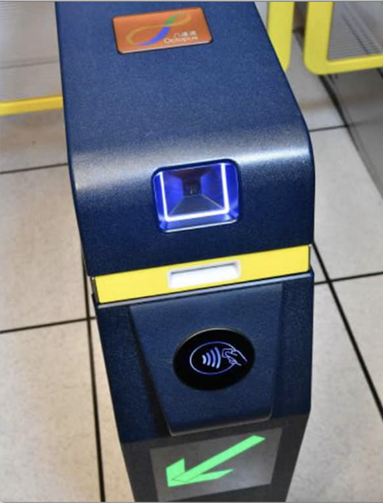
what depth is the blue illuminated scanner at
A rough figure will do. Depth: 124 centimeters.
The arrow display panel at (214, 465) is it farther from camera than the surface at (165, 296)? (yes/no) yes
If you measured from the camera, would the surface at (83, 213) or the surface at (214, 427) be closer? The closer one is the surface at (83, 213).
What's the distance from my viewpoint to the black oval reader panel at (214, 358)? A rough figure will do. That's 134 centimeters.
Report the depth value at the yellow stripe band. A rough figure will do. It's 127 centimeters away.
